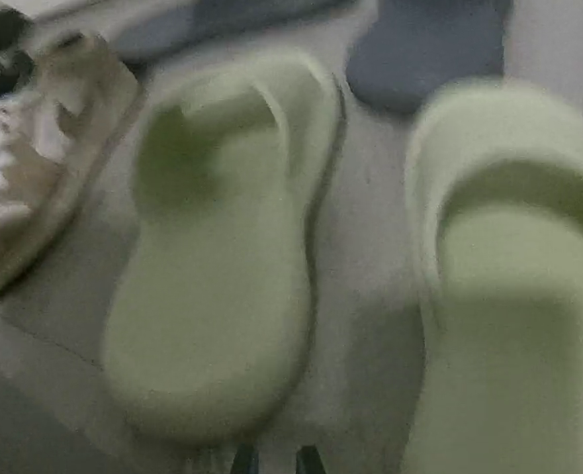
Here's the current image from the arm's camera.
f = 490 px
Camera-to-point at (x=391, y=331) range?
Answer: Roughly 0.211 m
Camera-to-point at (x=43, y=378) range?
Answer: Roughly 0.251 m
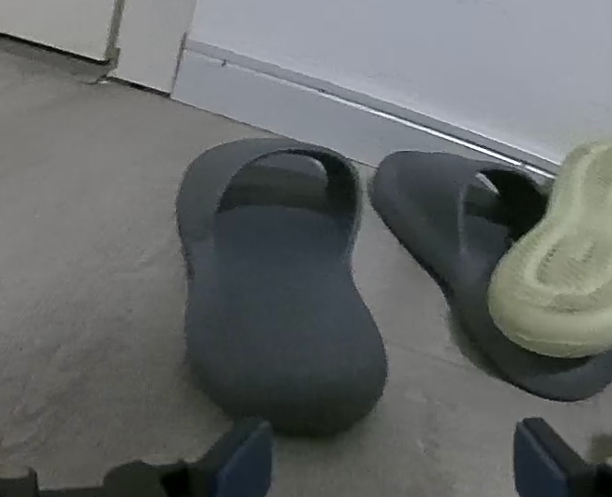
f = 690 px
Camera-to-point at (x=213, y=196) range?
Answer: Roughly 0.426 m
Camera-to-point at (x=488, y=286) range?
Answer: Roughly 0.392 m
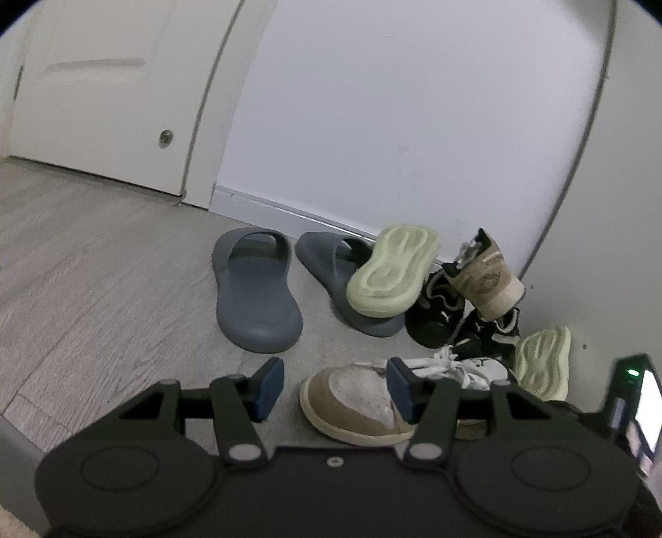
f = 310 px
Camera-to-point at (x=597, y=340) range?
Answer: Roughly 0.394 m
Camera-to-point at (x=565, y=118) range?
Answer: Roughly 0.486 m
